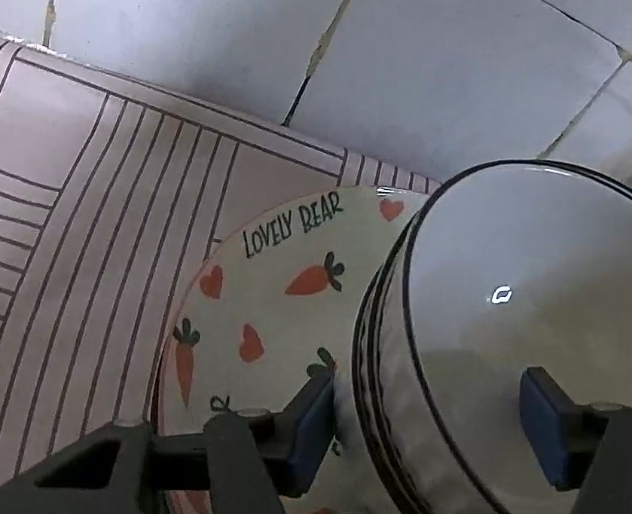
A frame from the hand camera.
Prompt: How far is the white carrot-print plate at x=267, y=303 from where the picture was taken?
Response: About 18.0 centimetres.

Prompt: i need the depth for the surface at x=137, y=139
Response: About 23.3 centimetres.

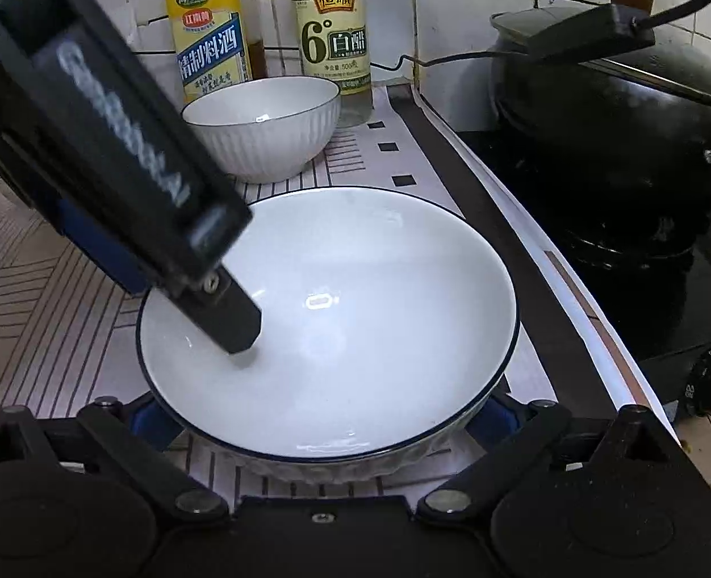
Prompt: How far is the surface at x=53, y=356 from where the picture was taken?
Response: About 18.9 centimetres.

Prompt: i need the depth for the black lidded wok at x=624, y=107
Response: About 25.2 centimetres.

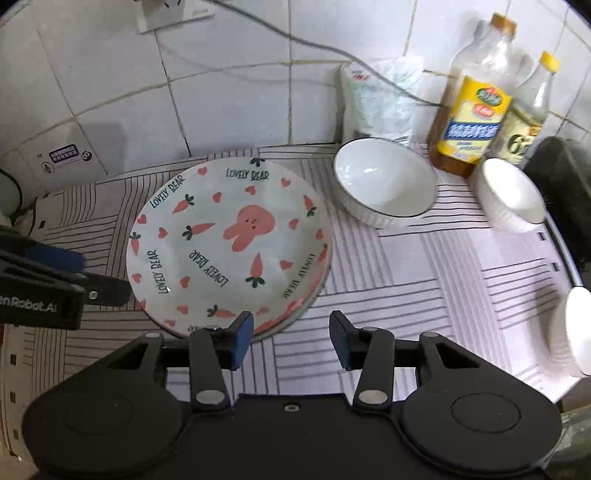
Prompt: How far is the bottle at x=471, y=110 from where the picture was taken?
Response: About 27.4 centimetres.

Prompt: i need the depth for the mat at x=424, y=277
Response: About 26.3 centimetres.

